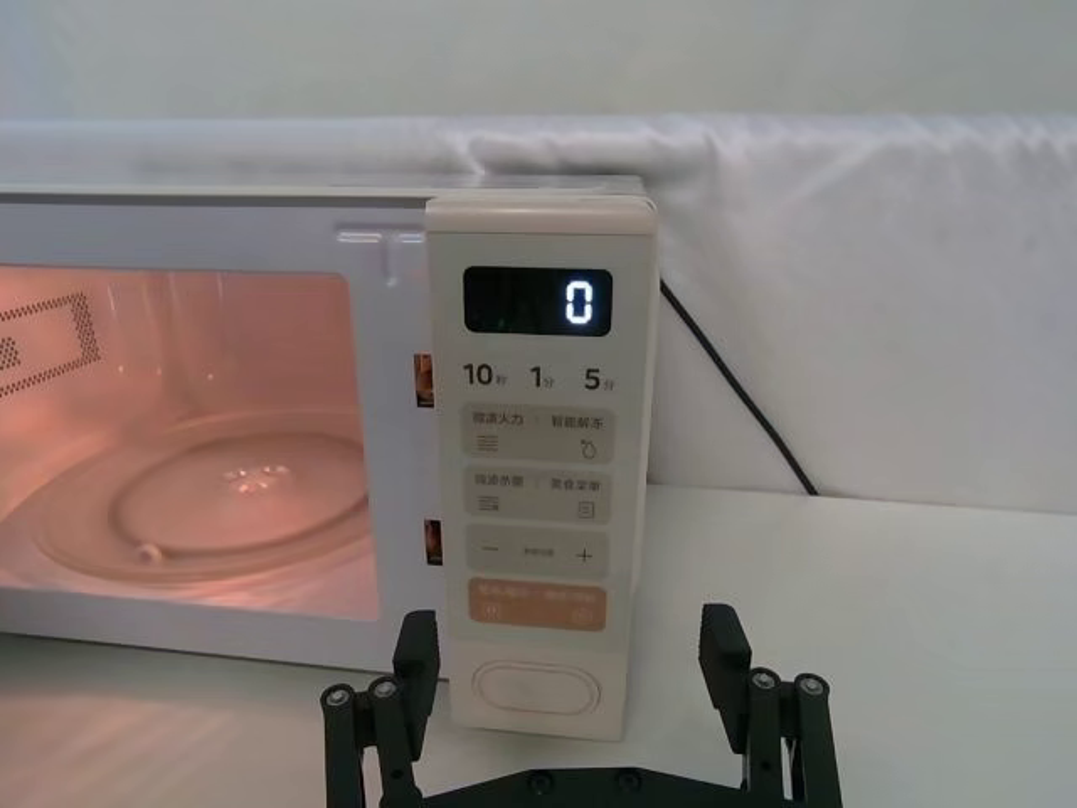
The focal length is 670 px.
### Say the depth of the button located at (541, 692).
Close to 29cm.

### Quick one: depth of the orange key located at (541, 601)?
The camera is 27cm from the orange key located at (541, 601).

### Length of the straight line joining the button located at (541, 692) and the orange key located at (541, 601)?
Somewhere around 5cm.

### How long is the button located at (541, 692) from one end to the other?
Roughly 6cm.

